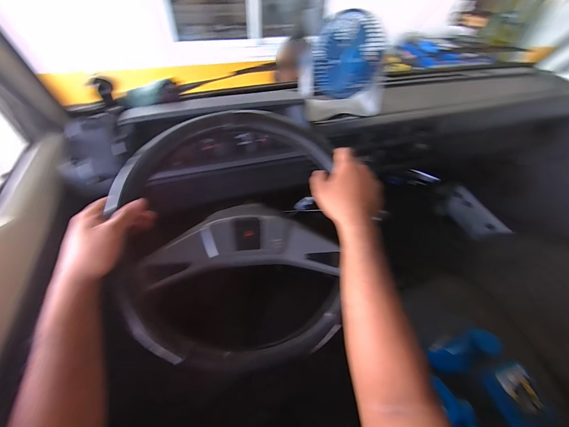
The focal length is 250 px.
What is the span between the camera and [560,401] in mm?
570

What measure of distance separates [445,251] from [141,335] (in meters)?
1.611

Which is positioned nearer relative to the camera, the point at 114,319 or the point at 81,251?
the point at 81,251

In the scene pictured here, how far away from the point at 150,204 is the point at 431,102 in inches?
31.30

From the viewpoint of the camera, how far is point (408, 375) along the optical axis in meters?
0.292

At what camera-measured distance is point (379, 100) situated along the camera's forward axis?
667 millimetres

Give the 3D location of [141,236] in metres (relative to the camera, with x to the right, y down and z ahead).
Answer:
(-0.293, 0.047, 0.519)

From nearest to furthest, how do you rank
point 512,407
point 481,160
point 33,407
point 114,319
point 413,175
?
1. point 33,407
2. point 114,319
3. point 512,407
4. point 413,175
5. point 481,160

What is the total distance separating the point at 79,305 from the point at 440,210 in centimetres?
166.1

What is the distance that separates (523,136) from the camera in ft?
3.601

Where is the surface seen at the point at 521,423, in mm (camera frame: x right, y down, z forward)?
(445, 395, 475)

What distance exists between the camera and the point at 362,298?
0.350 metres

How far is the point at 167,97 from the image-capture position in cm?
56.0

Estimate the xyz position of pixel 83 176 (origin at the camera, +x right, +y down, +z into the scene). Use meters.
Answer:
(-0.382, -0.070, 0.482)

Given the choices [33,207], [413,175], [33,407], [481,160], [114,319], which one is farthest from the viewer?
[481,160]

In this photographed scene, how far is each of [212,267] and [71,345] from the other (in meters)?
0.185

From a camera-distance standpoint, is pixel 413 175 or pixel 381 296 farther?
pixel 413 175

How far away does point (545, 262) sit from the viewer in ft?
3.312

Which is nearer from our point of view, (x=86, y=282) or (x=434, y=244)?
(x=86, y=282)

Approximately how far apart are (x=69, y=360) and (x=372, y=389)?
362mm

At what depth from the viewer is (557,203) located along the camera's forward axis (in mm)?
1000

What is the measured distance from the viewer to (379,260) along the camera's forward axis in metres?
0.352

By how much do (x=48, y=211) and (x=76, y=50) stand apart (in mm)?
1284
